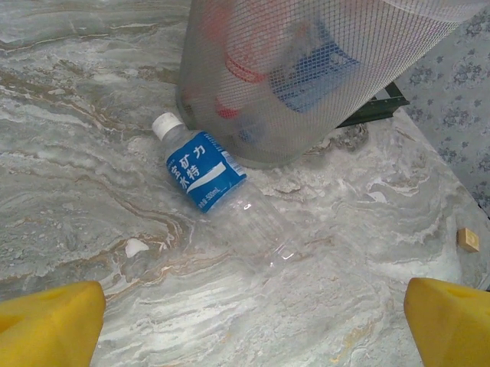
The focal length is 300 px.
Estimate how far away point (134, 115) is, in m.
0.367
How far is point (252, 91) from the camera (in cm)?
28.5
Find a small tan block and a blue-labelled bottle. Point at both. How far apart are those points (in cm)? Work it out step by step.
Small tan block: at (468, 240), depth ≈ 48.8 cm
Blue-labelled bottle: at (246, 222), depth ≈ 36.1 cm
Gap in the image plane ≈ 36.8 cm
Depth gap = 48.8 − 36.1 = 12.7 cm
Distance = √(gap in the image plane² + depth gap²) = √(36.8² + 12.7²) = 38.9 cm
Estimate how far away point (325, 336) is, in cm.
33.6
